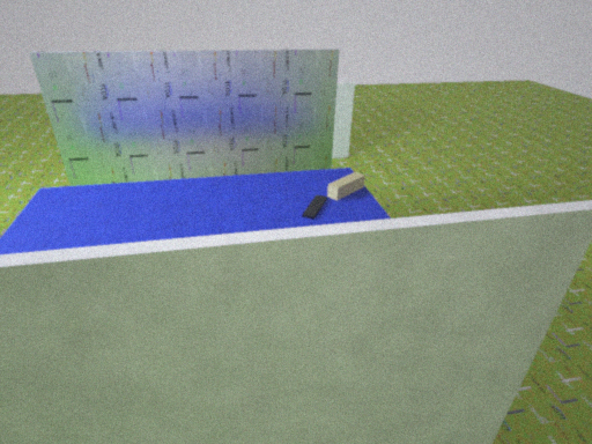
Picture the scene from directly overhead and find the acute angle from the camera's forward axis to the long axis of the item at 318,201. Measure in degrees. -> 19
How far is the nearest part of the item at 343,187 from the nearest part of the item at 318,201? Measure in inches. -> 0.5
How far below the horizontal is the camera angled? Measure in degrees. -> 31
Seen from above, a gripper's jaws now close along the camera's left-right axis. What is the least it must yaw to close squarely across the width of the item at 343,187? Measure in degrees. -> 44
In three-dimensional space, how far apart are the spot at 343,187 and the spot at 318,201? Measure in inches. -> 3.5
